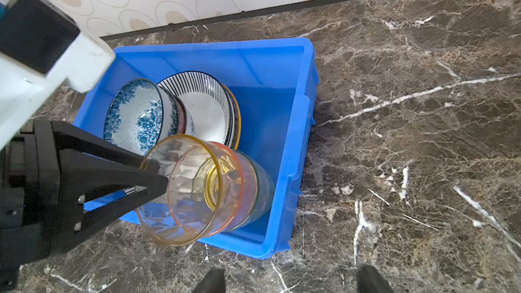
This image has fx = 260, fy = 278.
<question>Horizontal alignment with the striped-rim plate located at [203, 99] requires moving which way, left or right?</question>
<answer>left</answer>
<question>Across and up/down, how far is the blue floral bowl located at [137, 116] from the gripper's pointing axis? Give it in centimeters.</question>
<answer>left by 22.2 centimeters; down by 5.7 centimeters</answer>
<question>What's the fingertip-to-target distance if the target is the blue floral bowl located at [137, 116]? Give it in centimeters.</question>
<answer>36.7 centimeters</answer>
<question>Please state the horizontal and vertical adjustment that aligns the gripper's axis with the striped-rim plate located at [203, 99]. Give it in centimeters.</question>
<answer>left by 13.8 centimeters; down by 5.0 centimeters</answer>
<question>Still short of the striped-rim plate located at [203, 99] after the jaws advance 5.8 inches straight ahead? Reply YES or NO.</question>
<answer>YES</answer>
